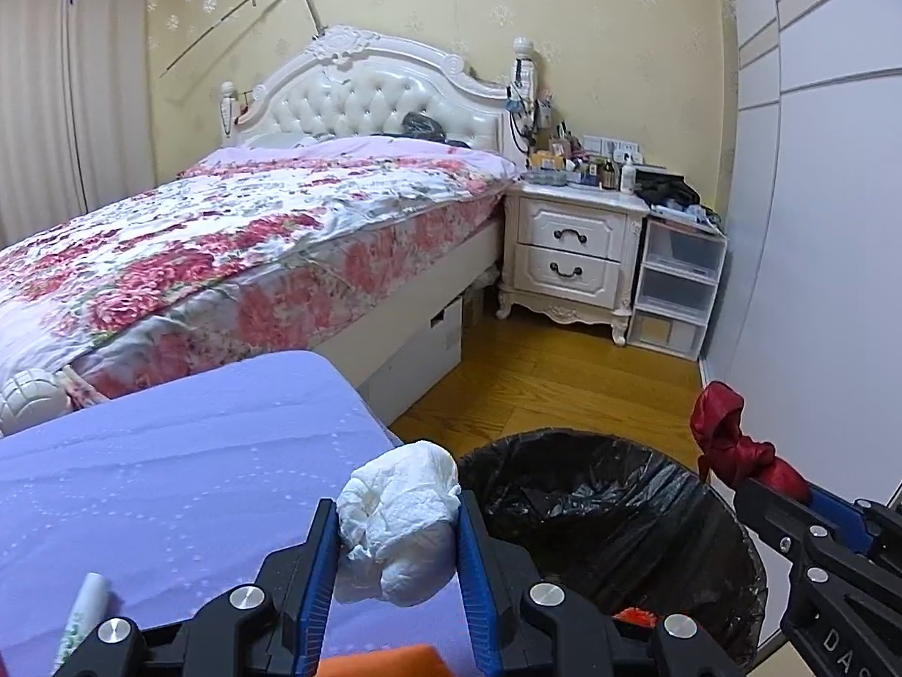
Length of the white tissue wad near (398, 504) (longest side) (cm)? I'd put the white tissue wad near (398, 504) at 4.1 cm.
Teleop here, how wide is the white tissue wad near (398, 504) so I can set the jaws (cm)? It's about 2.8 cm across.
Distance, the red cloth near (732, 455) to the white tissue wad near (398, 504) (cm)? About 13.4 cm.
